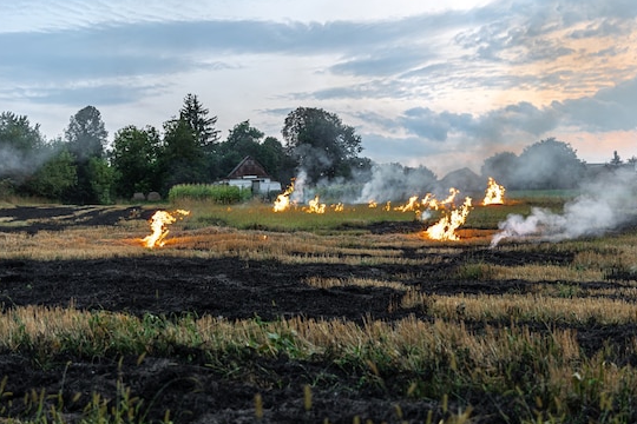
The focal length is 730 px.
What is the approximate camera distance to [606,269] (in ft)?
57.3

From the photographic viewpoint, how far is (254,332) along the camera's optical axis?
25.4ft

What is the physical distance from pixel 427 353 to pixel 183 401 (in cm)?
230

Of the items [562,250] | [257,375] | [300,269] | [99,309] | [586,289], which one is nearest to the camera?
[257,375]

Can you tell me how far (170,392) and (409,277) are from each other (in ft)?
34.6

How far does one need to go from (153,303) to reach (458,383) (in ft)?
20.9

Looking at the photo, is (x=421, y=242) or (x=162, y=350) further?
(x=421, y=242)

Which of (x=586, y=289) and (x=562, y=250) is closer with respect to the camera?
(x=586, y=289)

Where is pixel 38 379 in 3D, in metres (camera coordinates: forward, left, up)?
(6.31, 2.43, -1.46)

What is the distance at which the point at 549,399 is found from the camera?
5.46 m

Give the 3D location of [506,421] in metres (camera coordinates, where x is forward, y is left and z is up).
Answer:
(4.83, -1.26, -1.40)

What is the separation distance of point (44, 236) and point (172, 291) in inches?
680

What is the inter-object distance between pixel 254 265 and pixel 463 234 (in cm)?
1378

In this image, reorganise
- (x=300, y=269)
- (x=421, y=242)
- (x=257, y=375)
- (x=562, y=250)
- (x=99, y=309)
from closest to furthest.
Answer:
1. (x=257, y=375)
2. (x=99, y=309)
3. (x=300, y=269)
4. (x=562, y=250)
5. (x=421, y=242)

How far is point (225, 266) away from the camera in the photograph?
16754 millimetres

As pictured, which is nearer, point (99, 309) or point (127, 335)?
point (127, 335)

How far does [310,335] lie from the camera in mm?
7693

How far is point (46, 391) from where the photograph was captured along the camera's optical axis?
5961 millimetres

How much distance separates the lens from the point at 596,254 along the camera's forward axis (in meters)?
19.4

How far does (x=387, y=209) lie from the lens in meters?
47.2

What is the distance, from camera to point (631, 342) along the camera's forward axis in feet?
26.1

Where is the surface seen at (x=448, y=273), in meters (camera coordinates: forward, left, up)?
(16.17, -2.91, -1.38)

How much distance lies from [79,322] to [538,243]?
61.8ft
